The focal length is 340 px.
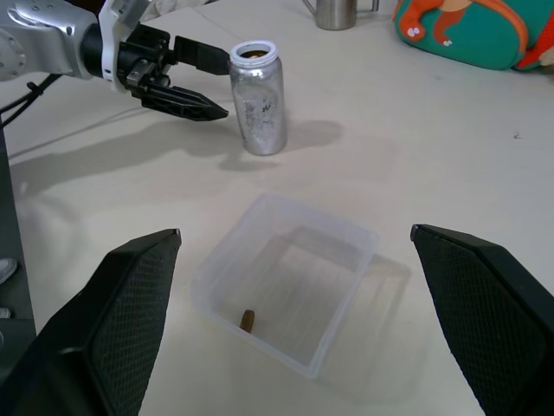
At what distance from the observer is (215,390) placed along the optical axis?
0.22 m

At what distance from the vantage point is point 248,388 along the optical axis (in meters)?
0.22

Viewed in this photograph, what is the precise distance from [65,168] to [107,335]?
400mm

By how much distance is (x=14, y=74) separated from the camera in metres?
0.31

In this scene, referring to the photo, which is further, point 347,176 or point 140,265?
point 347,176

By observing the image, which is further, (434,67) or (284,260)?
(434,67)

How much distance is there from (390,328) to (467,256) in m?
0.19

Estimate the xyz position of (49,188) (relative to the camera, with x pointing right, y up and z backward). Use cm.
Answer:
(-24.4, 2.0, -37.3)

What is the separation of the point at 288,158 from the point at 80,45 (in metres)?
0.22

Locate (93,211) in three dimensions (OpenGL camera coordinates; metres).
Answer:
(-0.182, -0.006, -0.345)

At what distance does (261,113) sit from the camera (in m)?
0.34

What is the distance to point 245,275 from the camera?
28.2 cm

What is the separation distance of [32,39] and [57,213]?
0.529 feet

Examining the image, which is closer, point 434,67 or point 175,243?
point 175,243

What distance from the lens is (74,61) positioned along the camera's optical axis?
0.31m

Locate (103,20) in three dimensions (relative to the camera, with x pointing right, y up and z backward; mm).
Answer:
(-144, 159, -290)

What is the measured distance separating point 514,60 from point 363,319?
1.383ft

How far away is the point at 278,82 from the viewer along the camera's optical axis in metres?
0.33

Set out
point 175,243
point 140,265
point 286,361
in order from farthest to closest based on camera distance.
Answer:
point 286,361
point 175,243
point 140,265

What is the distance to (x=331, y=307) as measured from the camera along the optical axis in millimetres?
258

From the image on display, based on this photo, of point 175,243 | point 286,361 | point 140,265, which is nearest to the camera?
point 140,265

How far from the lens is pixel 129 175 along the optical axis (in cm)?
37.7

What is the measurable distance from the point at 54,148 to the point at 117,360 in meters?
0.44
